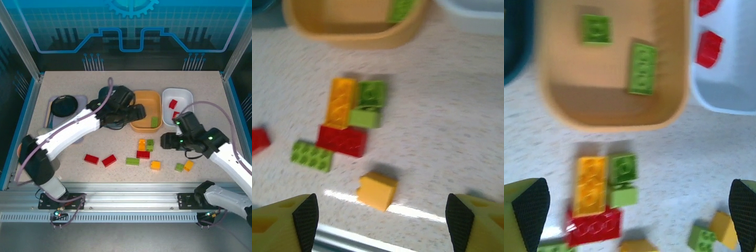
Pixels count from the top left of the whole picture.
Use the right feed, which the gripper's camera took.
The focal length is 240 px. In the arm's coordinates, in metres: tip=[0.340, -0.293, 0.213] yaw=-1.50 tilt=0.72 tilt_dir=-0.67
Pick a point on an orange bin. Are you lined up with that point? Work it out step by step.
Orange bin: pixel (614, 115)
Spot straight below the gripper: (548, 140)
Error right in the image ≈ 0.076 m
Error up in the image ≈ 0.027 m
Image right, in the arm's axes = (cos(yaw), sin(yaw)) = (cos(-1.50), sin(-1.50)) = (0.071, -0.997)
Image up, in the arm's axes = (-sin(yaw), cos(yaw)) = (0.997, 0.071)
Move = error right × image right + error up × image up = 0.076 × (0.071, -0.997) + 0.027 × (0.997, 0.071) = (0.032, -0.074) m
New position = tip + move = (0.340, -0.293) + (0.032, -0.074) = (0.372, -0.367) m
Length of the move = √(0.032² + (-0.074)²) = 0.081 m
Lined up (within 0.02 m)? 0.081 ≥ 0.02, so no
